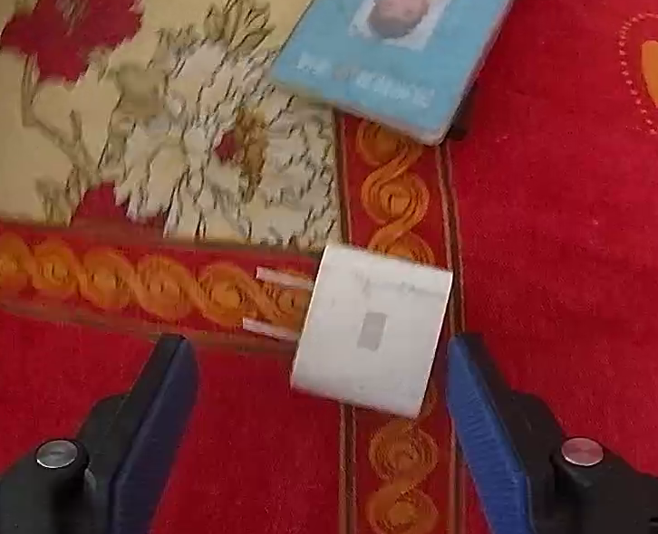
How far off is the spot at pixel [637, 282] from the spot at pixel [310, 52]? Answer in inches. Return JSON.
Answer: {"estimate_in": 4.4}
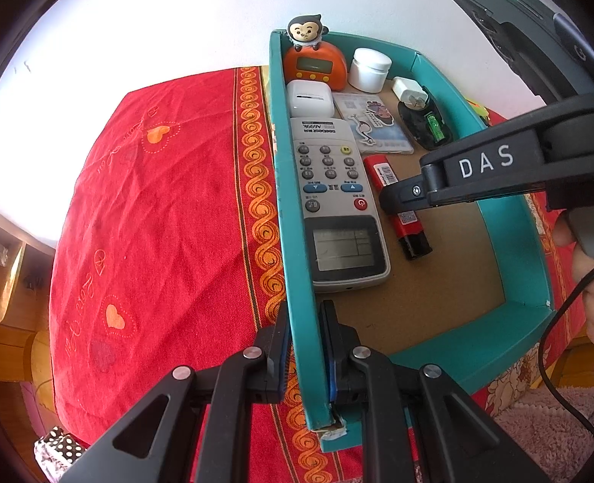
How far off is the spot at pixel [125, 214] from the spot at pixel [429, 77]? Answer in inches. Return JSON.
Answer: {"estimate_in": 13.6}
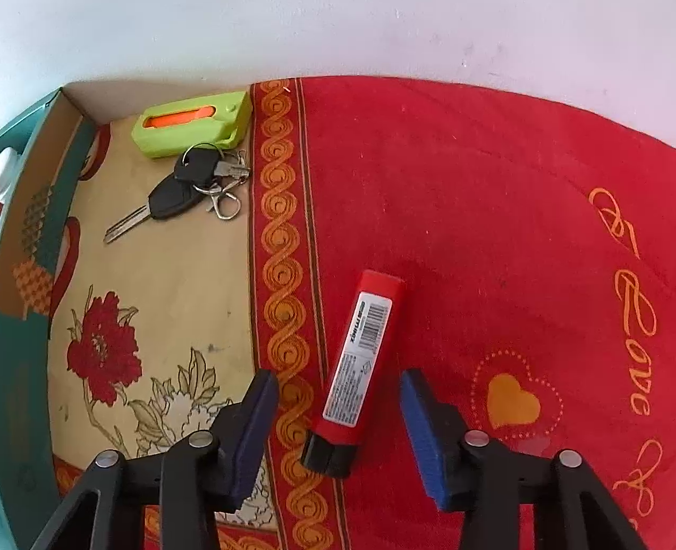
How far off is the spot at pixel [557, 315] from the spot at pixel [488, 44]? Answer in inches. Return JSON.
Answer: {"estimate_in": 6.0}
